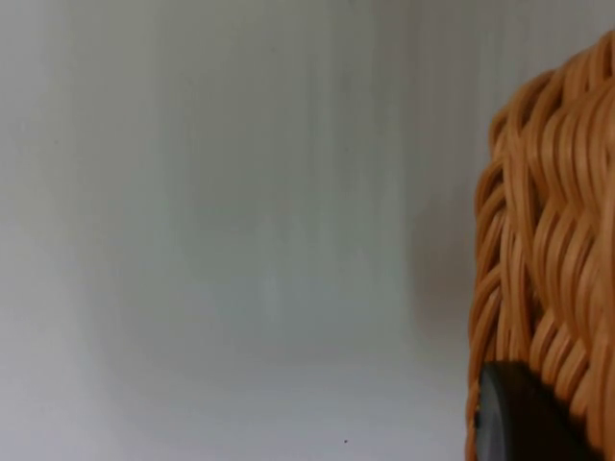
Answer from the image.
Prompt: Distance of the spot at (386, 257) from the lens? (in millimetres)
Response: 231 millimetres

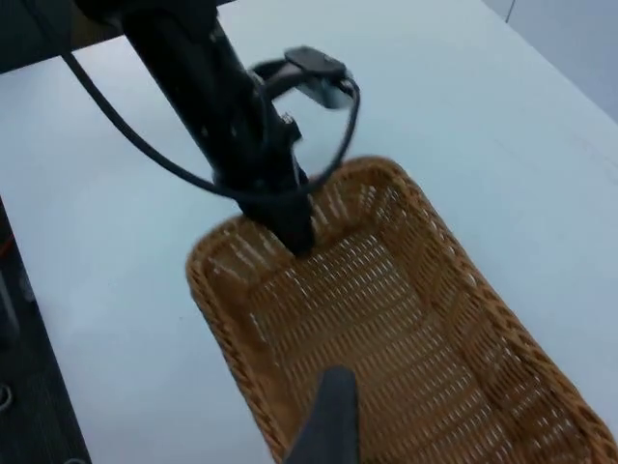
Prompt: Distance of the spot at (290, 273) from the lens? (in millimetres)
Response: 591 millimetres

